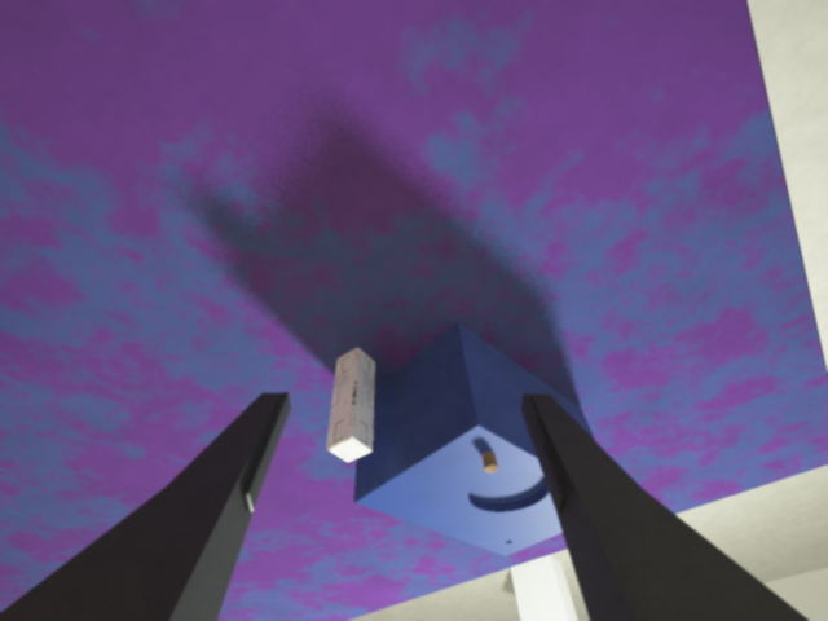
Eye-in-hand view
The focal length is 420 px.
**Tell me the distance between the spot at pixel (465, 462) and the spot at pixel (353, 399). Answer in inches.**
3

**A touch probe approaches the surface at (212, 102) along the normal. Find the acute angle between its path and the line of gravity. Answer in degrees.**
0

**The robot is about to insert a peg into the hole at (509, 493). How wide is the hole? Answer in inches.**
2

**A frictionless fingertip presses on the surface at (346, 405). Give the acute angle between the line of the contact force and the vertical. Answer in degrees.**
90

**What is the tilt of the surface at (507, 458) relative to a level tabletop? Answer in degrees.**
0

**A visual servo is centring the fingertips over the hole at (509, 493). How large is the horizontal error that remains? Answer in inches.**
7

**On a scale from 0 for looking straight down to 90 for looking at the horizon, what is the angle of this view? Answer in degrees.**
40

